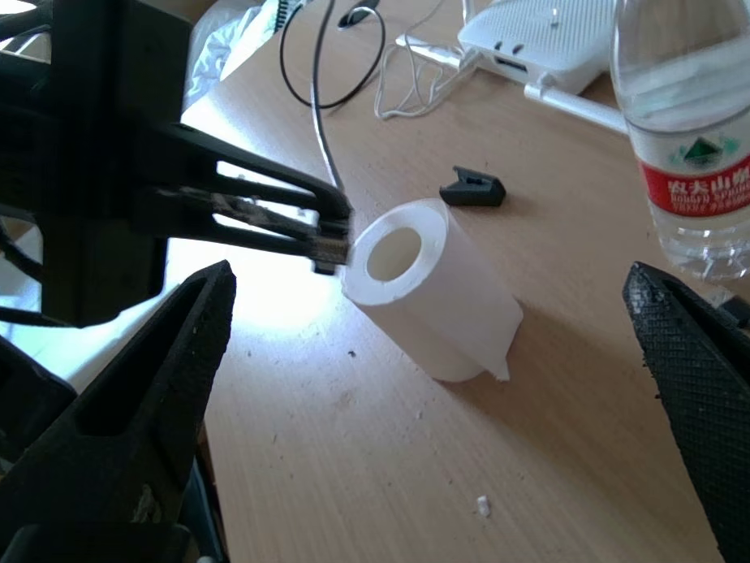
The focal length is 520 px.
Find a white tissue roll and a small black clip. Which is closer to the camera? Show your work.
White tissue roll: pixel (427, 292), depth ≈ 29.3 cm
Small black clip: pixel (472, 188), depth ≈ 42.1 cm
Depths: 29.3 < 42.1
Closer to the camera: white tissue roll
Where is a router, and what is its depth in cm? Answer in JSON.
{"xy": [558, 45], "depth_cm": 44.4}
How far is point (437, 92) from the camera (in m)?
0.568
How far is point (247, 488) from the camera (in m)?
0.390
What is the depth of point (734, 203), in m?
0.244
